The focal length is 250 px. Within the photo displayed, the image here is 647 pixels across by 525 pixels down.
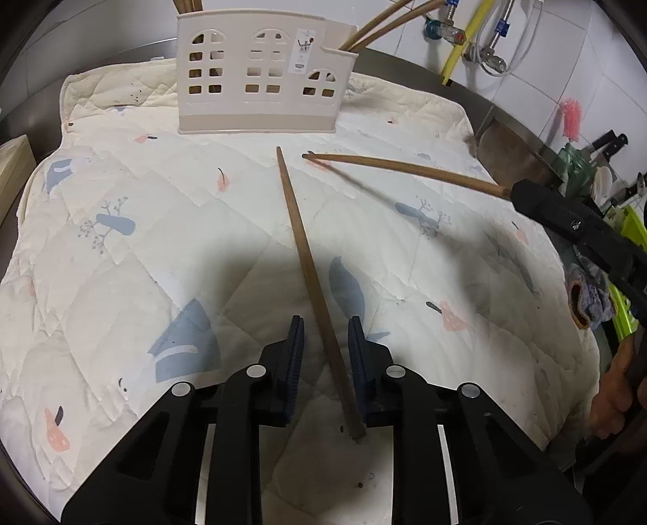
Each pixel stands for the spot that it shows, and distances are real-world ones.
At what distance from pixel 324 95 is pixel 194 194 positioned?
0.178 metres

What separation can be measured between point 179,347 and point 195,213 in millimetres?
97

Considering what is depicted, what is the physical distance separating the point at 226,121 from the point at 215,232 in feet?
0.509

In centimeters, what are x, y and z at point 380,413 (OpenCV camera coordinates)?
(1.7, 4.7, 6.5)

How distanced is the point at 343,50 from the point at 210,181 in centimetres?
19.4

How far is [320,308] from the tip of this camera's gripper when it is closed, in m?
0.011

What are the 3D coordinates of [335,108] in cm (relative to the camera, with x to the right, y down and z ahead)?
(1.2, -17.9, 25.2)

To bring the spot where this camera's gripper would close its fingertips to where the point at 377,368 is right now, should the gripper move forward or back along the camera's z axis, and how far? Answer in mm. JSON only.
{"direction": "back", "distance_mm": 48}

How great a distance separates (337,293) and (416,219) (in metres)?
0.111

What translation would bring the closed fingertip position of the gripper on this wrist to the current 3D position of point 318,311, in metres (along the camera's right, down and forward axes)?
(-0.004, -0.007, 0.004)

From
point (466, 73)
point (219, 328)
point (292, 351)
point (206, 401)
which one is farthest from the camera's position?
point (466, 73)

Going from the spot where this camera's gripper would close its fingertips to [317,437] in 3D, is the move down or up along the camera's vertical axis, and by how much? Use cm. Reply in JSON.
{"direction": "down", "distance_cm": 4.9}

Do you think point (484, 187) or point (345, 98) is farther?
point (345, 98)

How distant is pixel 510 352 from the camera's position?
0.144 meters

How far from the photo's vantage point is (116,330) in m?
0.098

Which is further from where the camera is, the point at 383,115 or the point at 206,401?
the point at 383,115

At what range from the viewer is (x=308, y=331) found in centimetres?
12.9

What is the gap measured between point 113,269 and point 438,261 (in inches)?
9.27

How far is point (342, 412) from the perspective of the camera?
0.106 m

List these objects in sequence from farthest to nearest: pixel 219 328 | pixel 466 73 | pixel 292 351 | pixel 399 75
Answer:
pixel 466 73 → pixel 399 75 → pixel 219 328 → pixel 292 351

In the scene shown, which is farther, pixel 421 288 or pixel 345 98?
pixel 345 98

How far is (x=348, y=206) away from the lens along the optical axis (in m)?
0.196

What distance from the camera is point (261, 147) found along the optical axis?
226 mm

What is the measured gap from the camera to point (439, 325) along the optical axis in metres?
0.147

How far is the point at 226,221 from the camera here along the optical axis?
0.161 meters

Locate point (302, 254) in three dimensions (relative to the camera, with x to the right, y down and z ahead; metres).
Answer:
(-0.015, -0.004, 0.156)

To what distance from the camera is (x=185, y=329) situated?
0.112 m
